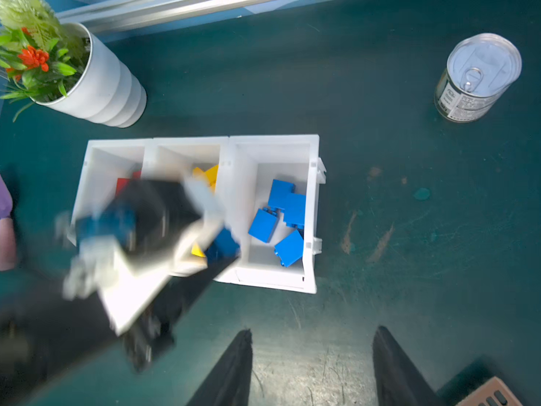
- Is the small blue lego at (282, 187) located at the right of the gripper, in this picture? Reply YES or NO.
- NO
- Give the along-axis distance from the fingertip plane to the small blue lego at (282, 187). Use centimeters.
- Moving straight along its axis, the tool tip reaches the level of the small blue lego at (282, 187) after 27.0 cm.
